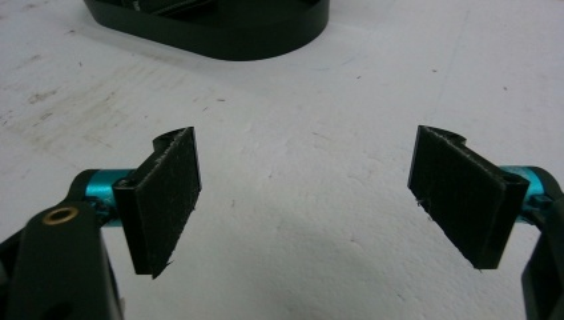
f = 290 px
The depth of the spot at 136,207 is 6.9cm.
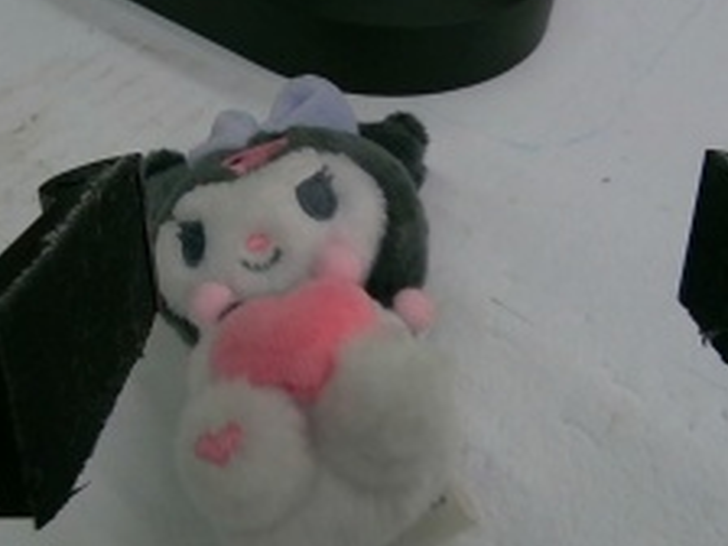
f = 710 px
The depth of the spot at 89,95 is 25.3cm.
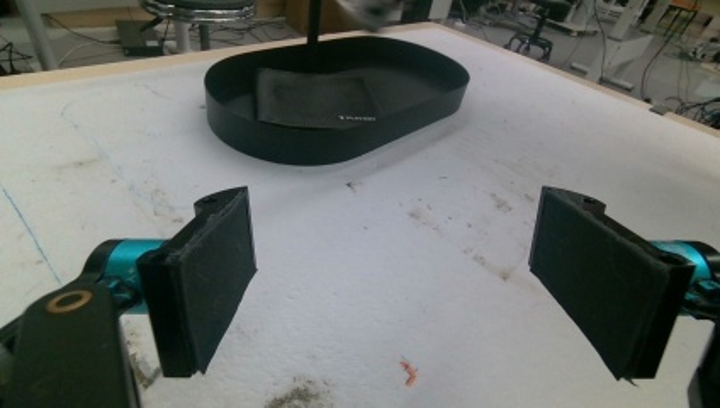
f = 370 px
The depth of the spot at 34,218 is 19.8cm.
